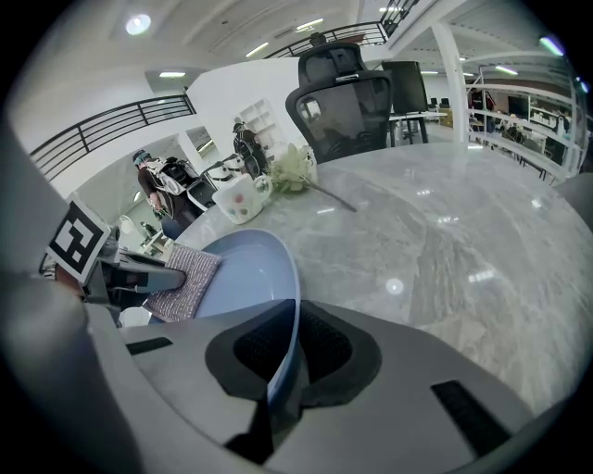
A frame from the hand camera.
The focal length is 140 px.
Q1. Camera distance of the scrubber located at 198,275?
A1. 0.186 meters

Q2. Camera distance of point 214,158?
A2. 3.520 meters

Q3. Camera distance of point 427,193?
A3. 0.157 meters

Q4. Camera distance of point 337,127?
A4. 0.544 meters

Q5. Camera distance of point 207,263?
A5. 0.200 meters

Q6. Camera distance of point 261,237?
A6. 0.177 meters

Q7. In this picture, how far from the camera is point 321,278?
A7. 0.140 meters

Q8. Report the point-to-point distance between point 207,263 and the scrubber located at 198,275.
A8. 0.023 meters

